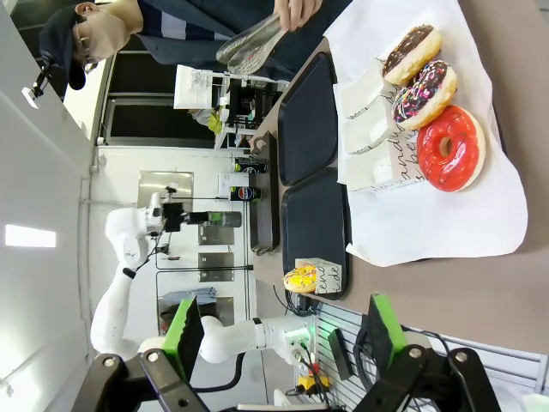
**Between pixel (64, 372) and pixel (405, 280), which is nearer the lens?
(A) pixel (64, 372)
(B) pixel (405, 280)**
B

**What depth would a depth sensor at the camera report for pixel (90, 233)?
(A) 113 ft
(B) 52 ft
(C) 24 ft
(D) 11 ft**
D

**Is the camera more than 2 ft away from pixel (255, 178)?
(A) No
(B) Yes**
B

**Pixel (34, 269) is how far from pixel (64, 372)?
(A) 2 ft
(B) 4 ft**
B

